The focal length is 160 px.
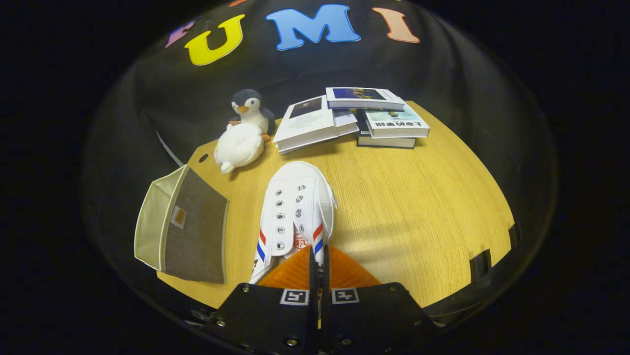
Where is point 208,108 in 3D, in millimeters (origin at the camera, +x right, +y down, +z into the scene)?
(-568, -441, 595)

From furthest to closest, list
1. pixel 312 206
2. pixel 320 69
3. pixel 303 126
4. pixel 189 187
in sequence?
pixel 320 69
pixel 303 126
pixel 189 187
pixel 312 206

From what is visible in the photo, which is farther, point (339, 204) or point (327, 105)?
point (327, 105)

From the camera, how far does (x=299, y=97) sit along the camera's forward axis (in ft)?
2.092

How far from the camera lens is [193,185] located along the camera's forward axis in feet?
0.872

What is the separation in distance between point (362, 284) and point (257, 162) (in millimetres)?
470

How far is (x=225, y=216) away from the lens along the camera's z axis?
0.364 metres

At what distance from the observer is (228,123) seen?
2.270 feet

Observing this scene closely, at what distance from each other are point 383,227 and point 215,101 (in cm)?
89.5

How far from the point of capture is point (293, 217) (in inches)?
5.98

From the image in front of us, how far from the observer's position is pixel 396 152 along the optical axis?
0.386 meters

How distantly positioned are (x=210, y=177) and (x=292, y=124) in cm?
37.2

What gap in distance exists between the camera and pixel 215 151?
0.437m

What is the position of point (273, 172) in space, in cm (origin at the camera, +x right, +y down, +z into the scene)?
(-12.3, -3.6, 42.6)

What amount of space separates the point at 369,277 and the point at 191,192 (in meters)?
0.346

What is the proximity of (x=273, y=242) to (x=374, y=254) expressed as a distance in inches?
7.77

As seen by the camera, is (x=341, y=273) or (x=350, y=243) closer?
(x=341, y=273)

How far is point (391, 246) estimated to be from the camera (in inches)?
9.86

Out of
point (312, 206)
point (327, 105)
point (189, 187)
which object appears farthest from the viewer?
point (327, 105)

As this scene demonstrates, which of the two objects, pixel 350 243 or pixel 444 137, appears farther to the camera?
pixel 444 137

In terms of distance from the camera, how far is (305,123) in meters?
0.399

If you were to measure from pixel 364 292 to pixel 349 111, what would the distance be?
0.497m

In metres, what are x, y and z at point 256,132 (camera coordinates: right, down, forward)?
(-0.188, -0.175, 0.434)
